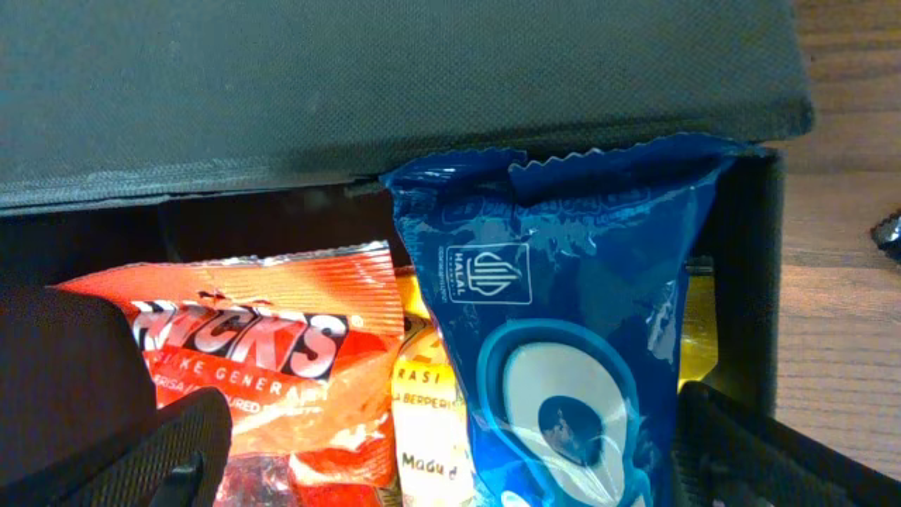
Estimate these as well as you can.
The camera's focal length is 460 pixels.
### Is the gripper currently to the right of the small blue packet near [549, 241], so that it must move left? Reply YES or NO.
NO

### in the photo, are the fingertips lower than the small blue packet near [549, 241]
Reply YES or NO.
YES

